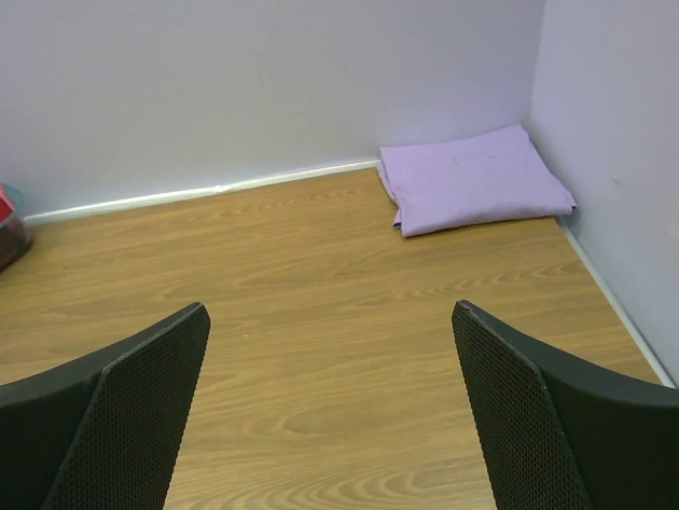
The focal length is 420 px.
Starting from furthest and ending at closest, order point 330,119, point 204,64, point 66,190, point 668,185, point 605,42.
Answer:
point 66,190 > point 330,119 > point 204,64 > point 605,42 > point 668,185

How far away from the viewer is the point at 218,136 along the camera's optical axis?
724 millimetres

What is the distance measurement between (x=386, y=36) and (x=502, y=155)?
0.26 metres

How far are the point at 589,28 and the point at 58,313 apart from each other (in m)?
0.80

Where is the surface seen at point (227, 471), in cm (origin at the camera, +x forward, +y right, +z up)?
(40.1, -10.6, -20.7)

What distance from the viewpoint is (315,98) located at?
685 millimetres

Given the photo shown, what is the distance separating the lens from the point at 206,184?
0.79 metres

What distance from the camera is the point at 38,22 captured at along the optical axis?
0.60 meters

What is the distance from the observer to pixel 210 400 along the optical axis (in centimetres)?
46.1

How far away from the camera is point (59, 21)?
0.60 metres

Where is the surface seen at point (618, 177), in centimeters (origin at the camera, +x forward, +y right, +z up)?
(49.7, 33.3, 9.3)

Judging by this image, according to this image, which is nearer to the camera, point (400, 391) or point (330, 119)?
point (400, 391)

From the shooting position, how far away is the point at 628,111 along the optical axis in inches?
18.17

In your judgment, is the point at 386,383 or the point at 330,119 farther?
the point at 330,119

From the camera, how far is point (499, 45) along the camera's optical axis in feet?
2.09

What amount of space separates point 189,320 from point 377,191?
0.58 metres

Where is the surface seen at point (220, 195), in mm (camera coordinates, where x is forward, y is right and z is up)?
(755, -212, 105)

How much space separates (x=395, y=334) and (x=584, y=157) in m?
0.36

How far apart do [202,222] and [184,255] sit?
3.05 inches

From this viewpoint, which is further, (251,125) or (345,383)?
(251,125)

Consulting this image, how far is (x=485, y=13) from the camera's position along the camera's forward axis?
608 millimetres

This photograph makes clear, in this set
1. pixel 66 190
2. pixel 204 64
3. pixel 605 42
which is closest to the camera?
pixel 605 42

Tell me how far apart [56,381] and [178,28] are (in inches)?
25.91
